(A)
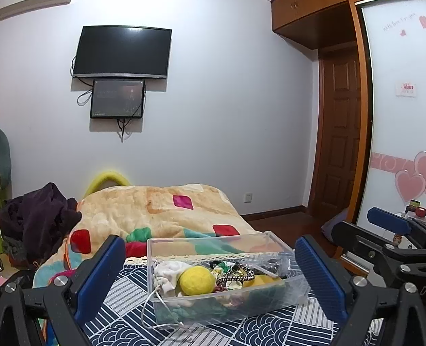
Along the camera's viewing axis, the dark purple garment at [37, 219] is 53 centimetres out.
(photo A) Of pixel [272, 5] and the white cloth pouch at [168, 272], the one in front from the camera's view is the white cloth pouch at [168, 272].
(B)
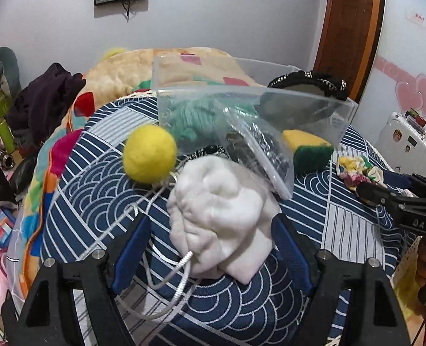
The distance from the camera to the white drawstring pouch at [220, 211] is 10 centimetres.
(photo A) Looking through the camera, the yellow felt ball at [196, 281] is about 25 centimetres away.
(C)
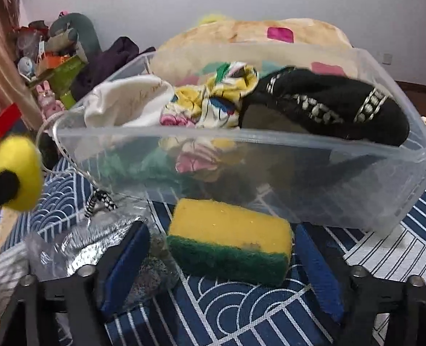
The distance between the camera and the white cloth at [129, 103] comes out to 17 centimetres.
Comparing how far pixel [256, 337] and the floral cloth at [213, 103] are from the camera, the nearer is pixel [256, 337].
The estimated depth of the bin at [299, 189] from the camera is 11 centimetres.
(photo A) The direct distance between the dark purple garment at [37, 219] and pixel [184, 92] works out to 138 centimetres.
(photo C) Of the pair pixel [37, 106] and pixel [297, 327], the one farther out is pixel [37, 106].
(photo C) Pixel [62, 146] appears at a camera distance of 15 centimetres.
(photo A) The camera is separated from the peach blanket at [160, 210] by 78 centimetres.
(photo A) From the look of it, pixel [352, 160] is 176 centimetres from the camera.
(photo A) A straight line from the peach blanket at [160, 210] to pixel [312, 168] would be 204 centimetres long.
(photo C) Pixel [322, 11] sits 103 centimetres from the camera.
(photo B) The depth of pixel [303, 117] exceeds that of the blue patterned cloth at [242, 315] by 10 centimetres.
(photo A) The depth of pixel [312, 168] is 228 centimetres.
